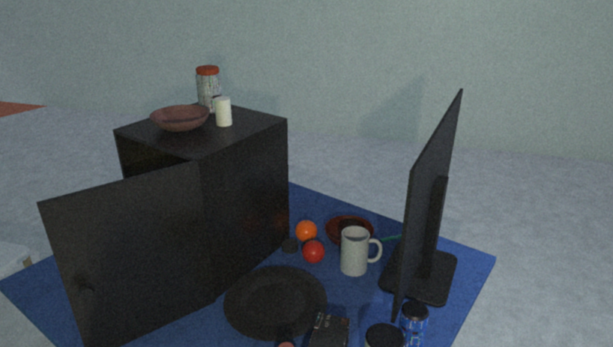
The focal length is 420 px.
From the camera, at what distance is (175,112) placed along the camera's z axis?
41.65 inches

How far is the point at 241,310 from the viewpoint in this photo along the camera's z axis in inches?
38.78

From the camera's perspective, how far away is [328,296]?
103.8 centimetres

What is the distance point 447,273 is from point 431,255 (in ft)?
0.318

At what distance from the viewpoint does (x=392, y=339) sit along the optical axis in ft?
2.576

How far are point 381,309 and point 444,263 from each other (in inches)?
9.79

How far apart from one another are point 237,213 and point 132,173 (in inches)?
11.78

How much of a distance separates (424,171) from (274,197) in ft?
1.478

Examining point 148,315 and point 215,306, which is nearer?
point 148,315

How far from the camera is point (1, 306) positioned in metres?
1.936

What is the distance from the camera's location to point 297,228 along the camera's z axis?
3.998ft

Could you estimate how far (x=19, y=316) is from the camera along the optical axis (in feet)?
6.168

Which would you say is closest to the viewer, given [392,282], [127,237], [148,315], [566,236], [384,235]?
[127,237]

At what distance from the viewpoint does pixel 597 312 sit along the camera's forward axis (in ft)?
6.267

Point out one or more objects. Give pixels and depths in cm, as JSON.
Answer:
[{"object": "plate", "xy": [274, 303], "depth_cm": 101.0}, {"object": "monitor", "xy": [425, 225], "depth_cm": 99.3}, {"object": "cylinder", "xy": [222, 111], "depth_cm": 100.7}, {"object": "jar", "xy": [208, 85], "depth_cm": 106.9}]

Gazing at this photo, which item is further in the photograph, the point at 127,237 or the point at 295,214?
the point at 295,214

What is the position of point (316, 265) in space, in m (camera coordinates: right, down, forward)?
(0.027, 0.249, 1.141)

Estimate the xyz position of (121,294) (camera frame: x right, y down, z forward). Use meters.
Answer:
(-0.374, 0.244, 0.853)
